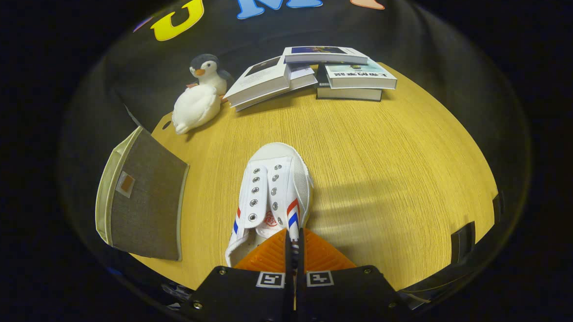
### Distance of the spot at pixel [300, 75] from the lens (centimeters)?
Roughly 34.8 cm.

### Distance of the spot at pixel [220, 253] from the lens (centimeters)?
Roughly 22.1 cm.

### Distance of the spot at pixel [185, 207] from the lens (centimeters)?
Roughly 29.5 cm.

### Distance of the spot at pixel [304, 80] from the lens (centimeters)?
Roughly 35.5 cm.

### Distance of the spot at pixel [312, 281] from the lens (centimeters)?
Roughly 5.9 cm.

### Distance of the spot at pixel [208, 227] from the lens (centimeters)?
Roughly 25.5 cm.

